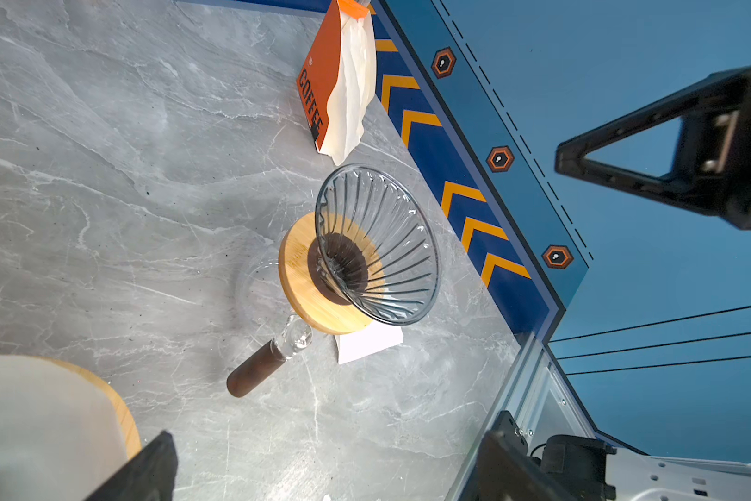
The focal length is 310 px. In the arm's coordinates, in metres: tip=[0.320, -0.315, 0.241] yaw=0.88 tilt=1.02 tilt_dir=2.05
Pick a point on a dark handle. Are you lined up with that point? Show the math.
Dark handle: at (268, 360)
Where the gripper would land, going straight down: (185, 437)
Offset right in the image ≈ 0.037 m
Offset up in the image ≈ 0.051 m
Image right, in the arm's axes = (cos(yaw), sin(yaw)) = (cos(0.88), sin(0.88)) = (0.637, 0.771)
Image up, in the arm's axes = (-sin(yaw), cos(yaw)) = (-0.771, 0.637)
Move = offset right × image right + offset up × image up = 0.037 × (0.637, 0.771) + 0.051 × (-0.771, 0.637) = (-0.016, 0.061) m
Goal = tip + move = (0.320, -0.315) + (-0.016, 0.061) = (0.304, -0.254) m
Distance to move = √((-0.016)² + 0.061²) = 0.063 m
Lined up (within 0.02 m)? 0.063 ≥ 0.02, so no
